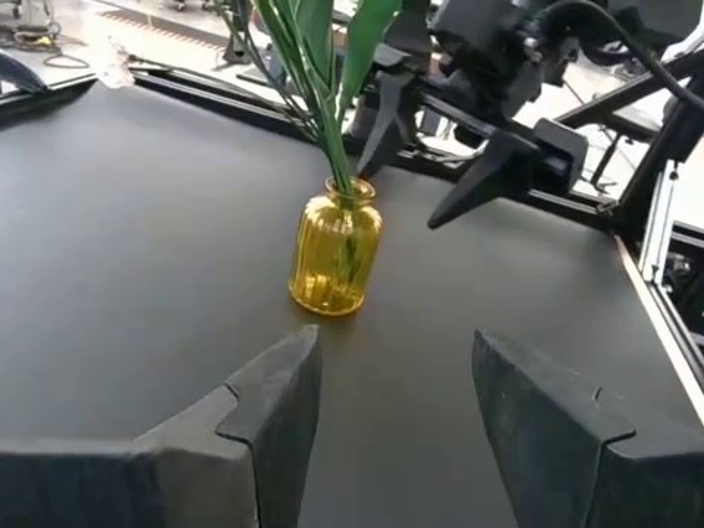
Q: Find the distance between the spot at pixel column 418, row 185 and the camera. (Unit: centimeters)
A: about 60.1 cm
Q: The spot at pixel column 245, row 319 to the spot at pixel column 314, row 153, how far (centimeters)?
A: about 32.9 cm
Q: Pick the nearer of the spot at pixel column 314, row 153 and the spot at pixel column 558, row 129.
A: the spot at pixel column 558, row 129
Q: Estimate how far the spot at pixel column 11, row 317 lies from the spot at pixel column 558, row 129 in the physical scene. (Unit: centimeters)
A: about 36.1 cm
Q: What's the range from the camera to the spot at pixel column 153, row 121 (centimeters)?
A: about 59.3 cm
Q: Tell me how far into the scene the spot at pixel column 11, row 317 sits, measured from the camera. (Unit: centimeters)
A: about 30.1 cm
